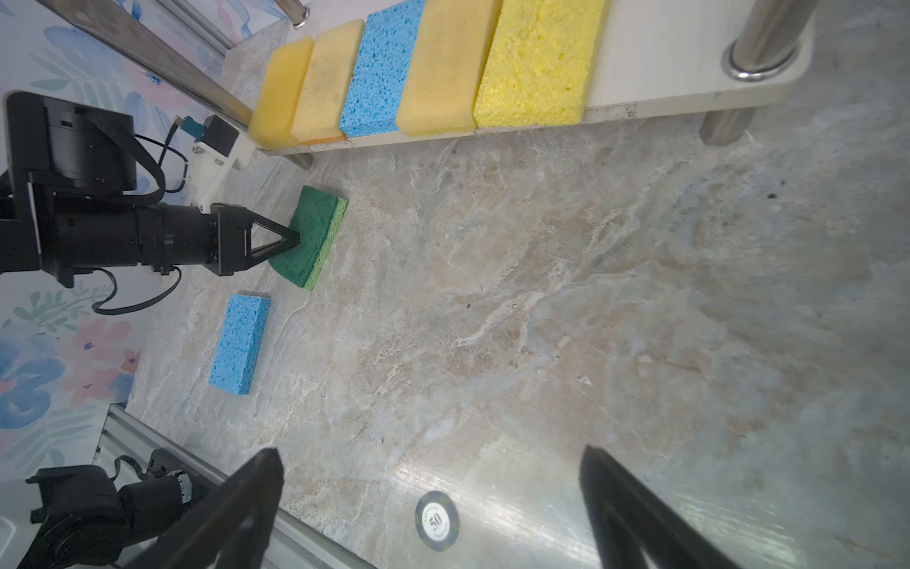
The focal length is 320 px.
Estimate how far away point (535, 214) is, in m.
0.286
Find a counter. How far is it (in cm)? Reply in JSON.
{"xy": [541, 296], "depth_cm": 26.8}
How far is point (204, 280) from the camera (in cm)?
53.1
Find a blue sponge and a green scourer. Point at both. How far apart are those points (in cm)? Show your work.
Blue sponge: at (241, 343), depth ≈ 42.6 cm
Green scourer: at (315, 236), depth ≈ 39.9 cm
Gap across the image ≈ 16.8 cm
Depth gap = 42.6 − 39.9 = 2.7 cm
Straight-line distance = √(gap across the image² + depth gap²) = √(16.8² + 2.7²) = 17.0 cm
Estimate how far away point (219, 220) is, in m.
0.315
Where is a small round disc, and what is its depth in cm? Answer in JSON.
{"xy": [436, 520], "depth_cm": 26.7}
